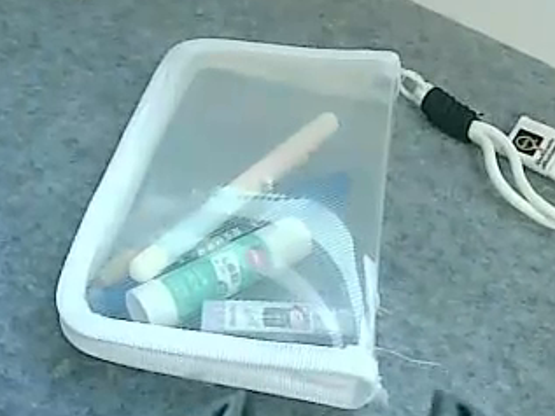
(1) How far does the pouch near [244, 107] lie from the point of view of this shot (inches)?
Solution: It's roughly 16.8 inches from the lens.
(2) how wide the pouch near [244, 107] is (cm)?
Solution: I'd estimate 13.6 centimetres.
